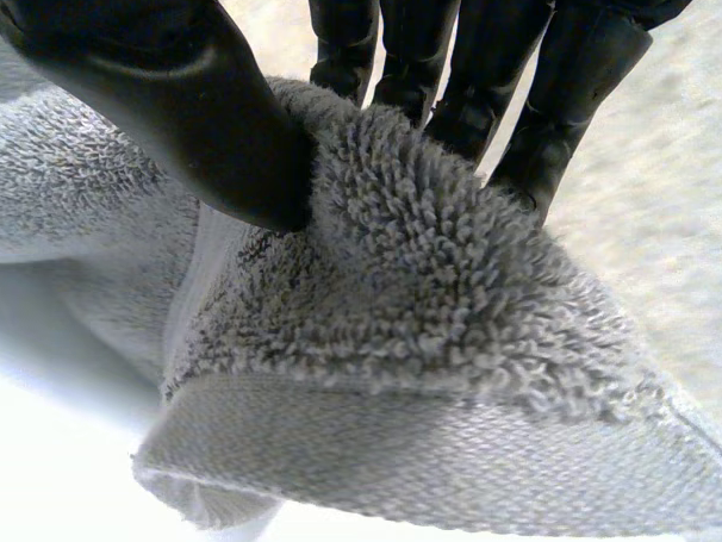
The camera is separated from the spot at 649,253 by 58 centimeters.
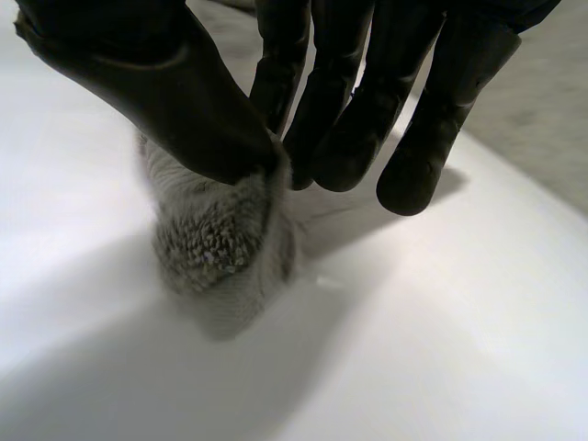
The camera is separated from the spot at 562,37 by 55 centimeters.
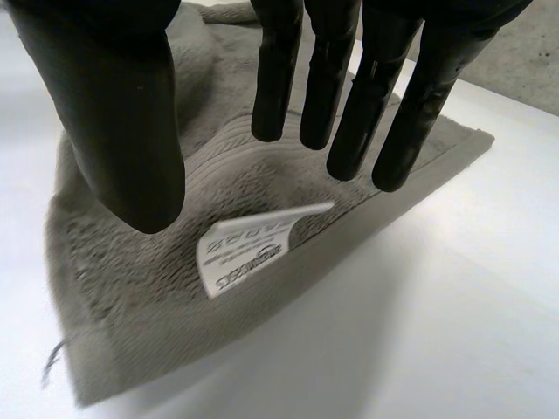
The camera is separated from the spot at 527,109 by 56 centimeters.
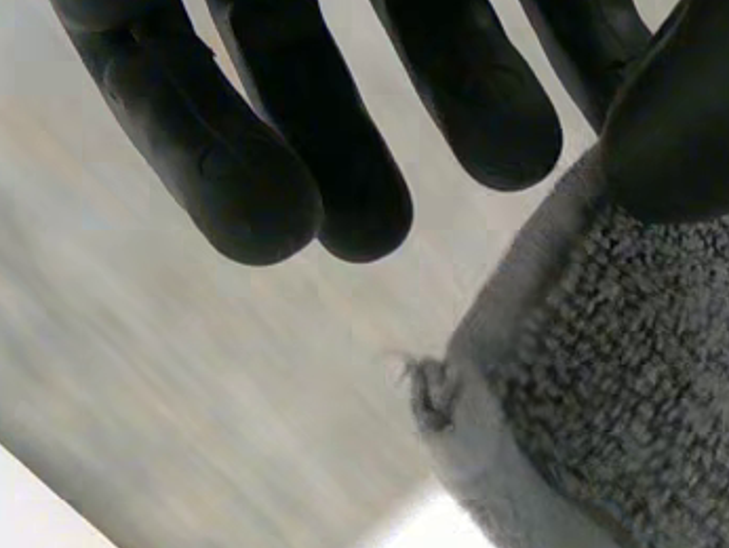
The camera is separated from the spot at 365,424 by 69 centimeters.
